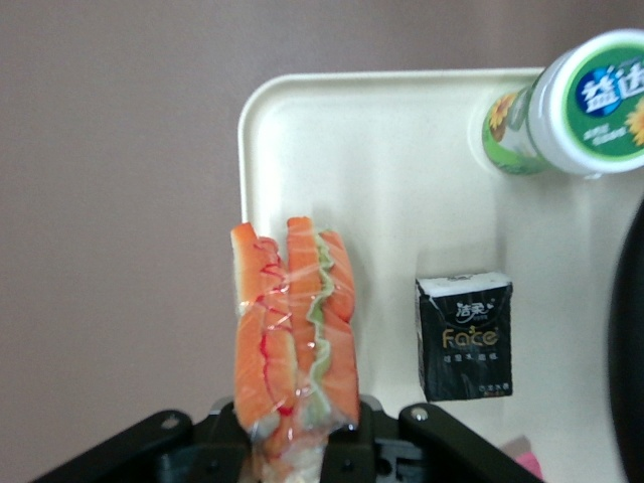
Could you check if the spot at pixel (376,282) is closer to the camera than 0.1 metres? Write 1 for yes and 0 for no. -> 0
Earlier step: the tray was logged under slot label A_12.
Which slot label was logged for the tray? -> The tray was logged under slot label A_12.
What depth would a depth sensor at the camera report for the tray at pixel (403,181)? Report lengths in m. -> roughly 0.240 metres
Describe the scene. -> A black gripper is at a plastic-wrapped sandwich near the left side of a whitish tray. A black tissue pack and a round container with a green and white lid are also on the tray. The surface around it is plain grey-brown.
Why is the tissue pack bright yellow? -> It isn't; it's mostly black.
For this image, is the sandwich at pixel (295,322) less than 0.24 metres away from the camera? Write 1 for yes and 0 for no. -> 1
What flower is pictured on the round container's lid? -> A yellow sunflower-like bloom
